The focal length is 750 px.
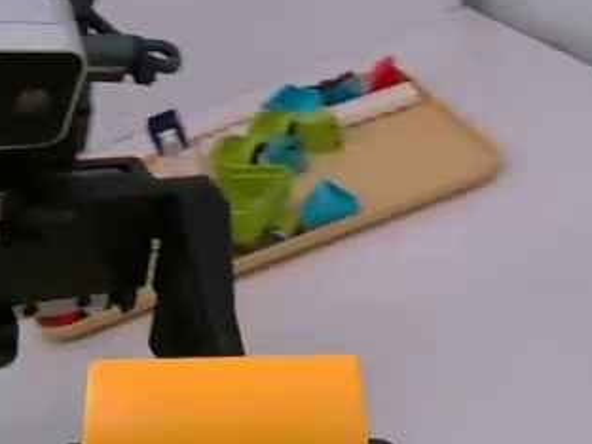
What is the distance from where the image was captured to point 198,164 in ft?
2.35

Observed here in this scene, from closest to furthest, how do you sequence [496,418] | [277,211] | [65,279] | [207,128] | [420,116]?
[65,279]
[496,418]
[277,211]
[420,116]
[207,128]

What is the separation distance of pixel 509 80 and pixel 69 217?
1.788 feet

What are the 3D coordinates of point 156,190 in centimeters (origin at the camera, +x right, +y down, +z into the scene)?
(-4.6, -1.0, 24.2)

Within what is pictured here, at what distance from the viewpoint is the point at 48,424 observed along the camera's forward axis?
0.47 metres

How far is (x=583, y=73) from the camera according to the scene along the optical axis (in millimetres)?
661

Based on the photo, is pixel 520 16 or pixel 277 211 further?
pixel 520 16

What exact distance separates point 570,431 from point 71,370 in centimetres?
32.1

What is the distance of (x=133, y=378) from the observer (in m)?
0.09

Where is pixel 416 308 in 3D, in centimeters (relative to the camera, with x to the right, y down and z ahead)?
(7.3, 5.3, 46.4)

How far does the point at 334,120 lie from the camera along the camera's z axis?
0.67 m

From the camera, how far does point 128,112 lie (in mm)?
848

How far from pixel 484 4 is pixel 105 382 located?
86.7 centimetres

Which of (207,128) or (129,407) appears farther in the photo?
(207,128)

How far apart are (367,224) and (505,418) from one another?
0.673 ft

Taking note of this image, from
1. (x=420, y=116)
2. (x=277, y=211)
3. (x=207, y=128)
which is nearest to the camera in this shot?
(x=277, y=211)

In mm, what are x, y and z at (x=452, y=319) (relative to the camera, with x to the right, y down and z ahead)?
(90, 57, 446)

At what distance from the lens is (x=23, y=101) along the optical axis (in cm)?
19.4

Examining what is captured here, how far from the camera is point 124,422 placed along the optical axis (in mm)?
86

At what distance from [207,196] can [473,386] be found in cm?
21.6

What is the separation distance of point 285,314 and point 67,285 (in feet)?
0.85

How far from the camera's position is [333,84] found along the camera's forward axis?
2.448ft

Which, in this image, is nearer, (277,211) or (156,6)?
(277,211)
